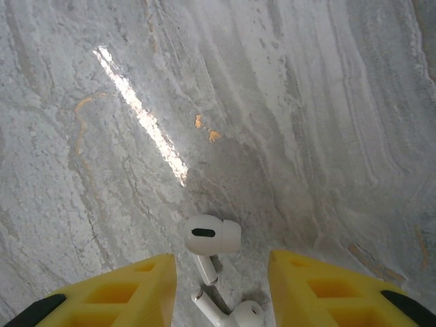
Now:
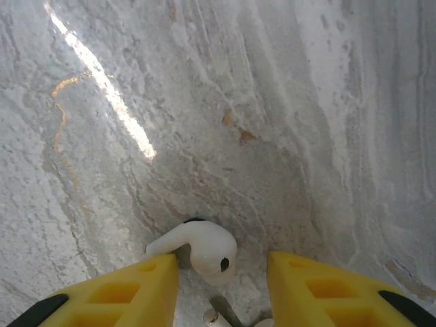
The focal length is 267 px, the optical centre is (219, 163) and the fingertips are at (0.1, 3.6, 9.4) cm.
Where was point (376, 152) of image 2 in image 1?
[320, 144]
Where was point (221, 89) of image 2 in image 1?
[191, 99]
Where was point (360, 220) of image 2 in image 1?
[317, 205]
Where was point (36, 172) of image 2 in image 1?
[63, 170]
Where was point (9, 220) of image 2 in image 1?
[44, 209]
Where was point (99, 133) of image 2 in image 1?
[106, 138]
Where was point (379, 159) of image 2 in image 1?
[324, 149]
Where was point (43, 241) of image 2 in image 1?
[68, 227]
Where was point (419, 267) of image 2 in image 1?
[379, 250]
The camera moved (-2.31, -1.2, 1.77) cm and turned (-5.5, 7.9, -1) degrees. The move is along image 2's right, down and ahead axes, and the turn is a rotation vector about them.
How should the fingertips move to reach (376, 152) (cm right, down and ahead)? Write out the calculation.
Same point in image 1: (320, 144)
Lens distortion: small
With the camera's turn undone = (320, 144) rotated by (5.5, -7.9, 1) degrees = (281, 121)
Disparity in x = 281 - 376 = -95 px
Pixels from centre = 281 - 219 = 62 px
Depth = (focal length * move right - pixels from centre * move ahead) / disparity = (267 * (-2.31) - 62 * 1.77) / (-95) = (-616.77 - 109.74) / (-95) = -726.51 / (-95) = 7.6 cm
Right of the camera = (x - centre x) * depth / focal length = (376 - 219) * 7.6 / 267 = 4.5 cm
Down from the camera = (y - centre y) * depth / focal length = (152 - 163) * 7.6 / 267 = -0.3 cm
From the fingertips = (right, down, depth) - fingertips = (4.5, -0.3, 7.6) - (0.1, 3.6, 9.4) = (4.4, -3.9, -1.8) cm
Would closing now pinch that exact spot? no
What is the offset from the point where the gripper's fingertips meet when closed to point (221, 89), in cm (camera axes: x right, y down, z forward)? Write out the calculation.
Same point in image 1: (191, 99)
Lens distortion: small
With the camera's turn undone = (191, 99) rotated by (5.5, -7.9, 1) degrees = (153, 68)
Disparity in x = 153 - 221 = -68 px
Pixels from centre = 153 - 219 = -66 px
Depth = (focal length * move right - pixels from centre * move ahead) / disparity = (267 * (-2.31) - (-66) * 1.77) / (-68) = (-616.77 - (-116.82)) / (-68) = -499.95 / (-68) = 7.4 cm
Right of the camera = (x - centre x) * depth / focal length = (221 - 219) * 7.4 / 267 = 0.1 cm
Down from the camera = (y - centre y) * depth / focal length = (89 - 163) * 7.4 / 267 = -2.1 cm
From the fingertips = (right, down, depth) - fingertips = (0.1, -2.1, 7.4) - (0.1, 3.6, 9.4) = (0.0, -5.7, -2.0) cm
Would closing now pinch that exact spot? no
